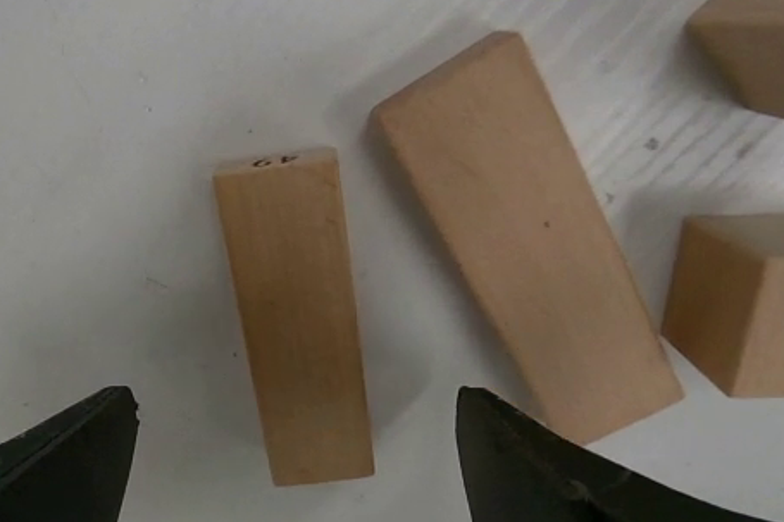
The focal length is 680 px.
If a tool must reach the small block seen at 765,300 from the side not facing the narrow wood block seen at 474,130, is that left or right, from the camera's view? right
Sweeping across the picture rightward, which of the narrow wood block seen at 474,130 or the small block seen at 765,300 gets touched first? the narrow wood block
